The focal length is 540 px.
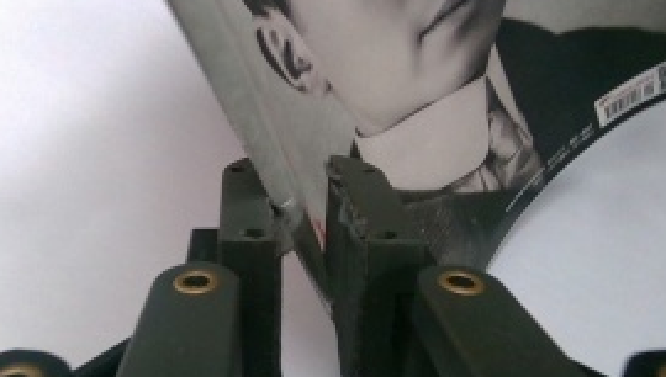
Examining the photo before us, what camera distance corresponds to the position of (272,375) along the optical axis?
0.088 m

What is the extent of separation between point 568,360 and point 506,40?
0.130m

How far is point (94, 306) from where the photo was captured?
19.8 centimetres

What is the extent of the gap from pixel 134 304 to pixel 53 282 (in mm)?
35

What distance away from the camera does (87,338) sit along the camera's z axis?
191 millimetres

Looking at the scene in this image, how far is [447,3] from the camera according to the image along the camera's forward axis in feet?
0.493

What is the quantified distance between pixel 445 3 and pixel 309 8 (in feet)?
0.158

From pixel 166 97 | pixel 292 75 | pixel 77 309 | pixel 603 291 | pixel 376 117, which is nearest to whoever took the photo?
pixel 292 75

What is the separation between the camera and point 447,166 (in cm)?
17.7

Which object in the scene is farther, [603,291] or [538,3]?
[603,291]

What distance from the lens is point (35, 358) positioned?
0.060 metres

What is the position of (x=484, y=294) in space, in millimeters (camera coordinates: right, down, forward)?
(21, 15, 77)

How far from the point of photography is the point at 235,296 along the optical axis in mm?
73

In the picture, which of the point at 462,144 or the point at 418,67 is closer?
the point at 418,67

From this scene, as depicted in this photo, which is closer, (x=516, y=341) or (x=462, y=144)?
(x=516, y=341)

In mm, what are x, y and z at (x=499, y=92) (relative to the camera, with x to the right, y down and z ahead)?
(52, -30, 180)

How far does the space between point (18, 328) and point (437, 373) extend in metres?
0.177

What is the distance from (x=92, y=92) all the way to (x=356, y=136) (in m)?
0.169

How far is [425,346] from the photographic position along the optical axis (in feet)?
0.247

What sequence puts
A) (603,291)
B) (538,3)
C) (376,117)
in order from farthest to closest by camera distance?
(603,291) > (538,3) > (376,117)

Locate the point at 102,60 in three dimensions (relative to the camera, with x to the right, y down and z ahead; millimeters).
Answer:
(-120, -67, 268)

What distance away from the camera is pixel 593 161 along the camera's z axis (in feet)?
0.889

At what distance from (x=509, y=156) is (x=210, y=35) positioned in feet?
0.442
